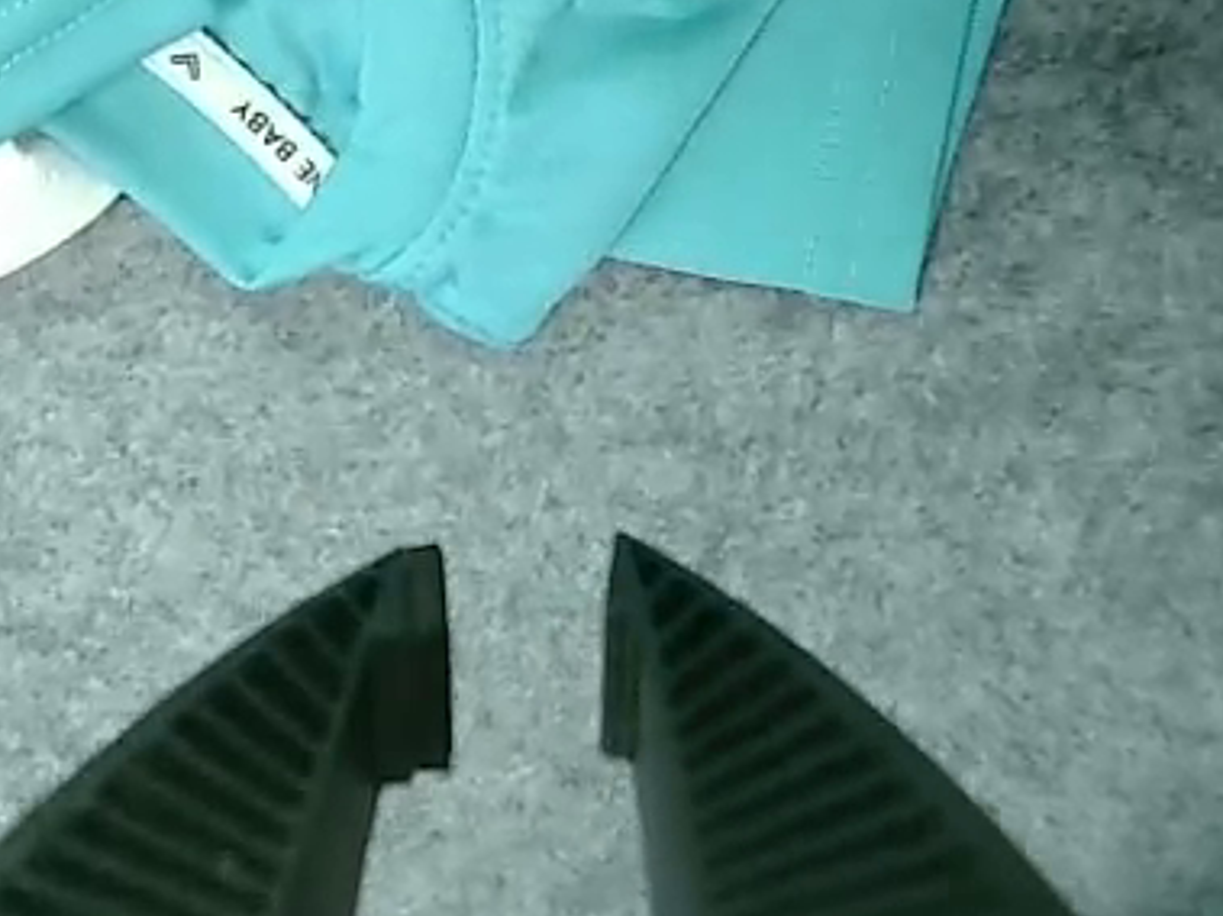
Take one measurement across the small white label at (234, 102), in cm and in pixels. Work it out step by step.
Actual size ≈ 3.2 cm
Endpoints: (173, 45), (322, 183)
Size in the image = √((322 − 173)² + (183 − 45)²) = 203 px
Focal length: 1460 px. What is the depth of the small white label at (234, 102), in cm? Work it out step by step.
Depth = focal length × actual size / size in the image = 1460 × 3.2 / 203 = 23.0 cm
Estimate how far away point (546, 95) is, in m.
0.222
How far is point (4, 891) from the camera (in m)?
0.090
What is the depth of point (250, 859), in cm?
9.3
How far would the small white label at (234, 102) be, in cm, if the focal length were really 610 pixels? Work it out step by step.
Depth = focal length × actual size / size in the image = 610 × 3.2 / 203 = 9.6 cm
